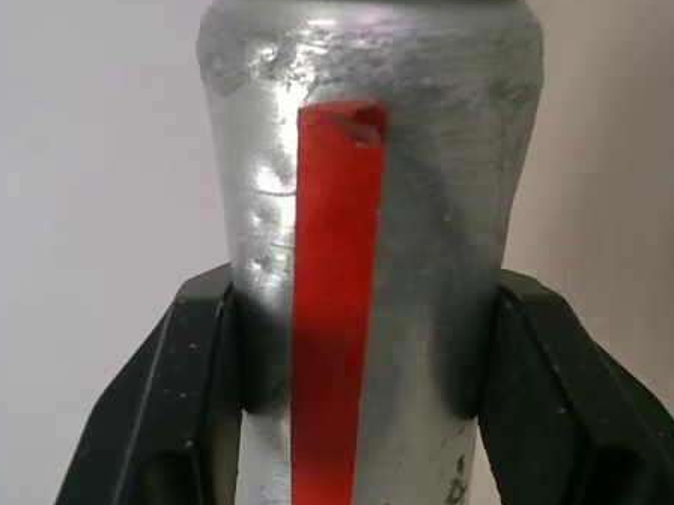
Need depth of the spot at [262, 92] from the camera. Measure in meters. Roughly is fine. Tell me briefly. The camera is separated from the spot at [262, 92] by 0.07 meters.
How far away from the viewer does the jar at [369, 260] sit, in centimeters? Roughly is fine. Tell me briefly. In camera coordinates, the jar at [369, 260] has a depth of 7 centimeters.
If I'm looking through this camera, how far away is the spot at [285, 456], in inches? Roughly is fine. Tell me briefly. From the viewpoint of this photo, the spot at [285, 456] is 3 inches away.
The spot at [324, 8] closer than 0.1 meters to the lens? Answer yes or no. Yes
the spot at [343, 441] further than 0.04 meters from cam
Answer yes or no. Yes
